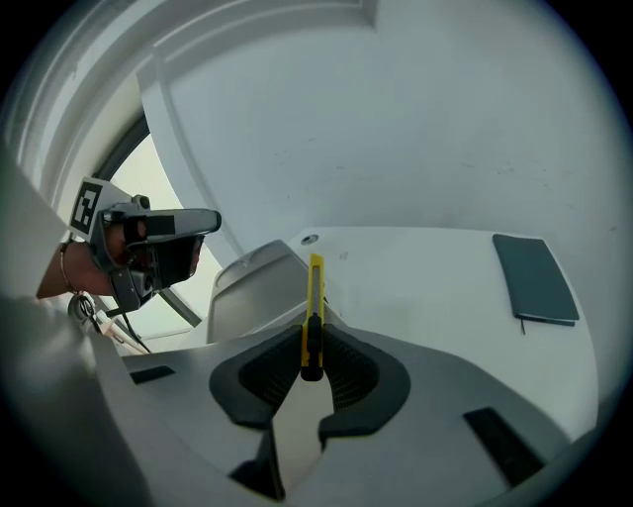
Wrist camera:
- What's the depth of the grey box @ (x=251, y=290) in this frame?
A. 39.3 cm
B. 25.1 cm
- B.
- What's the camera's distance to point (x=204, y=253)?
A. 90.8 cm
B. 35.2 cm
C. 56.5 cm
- A.
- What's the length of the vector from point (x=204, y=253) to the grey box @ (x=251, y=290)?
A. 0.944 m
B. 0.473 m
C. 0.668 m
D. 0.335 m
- A.
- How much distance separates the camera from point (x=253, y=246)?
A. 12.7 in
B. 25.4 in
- B.
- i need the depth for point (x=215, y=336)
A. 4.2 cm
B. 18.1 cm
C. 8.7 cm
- B.
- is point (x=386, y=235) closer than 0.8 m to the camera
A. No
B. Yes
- B.
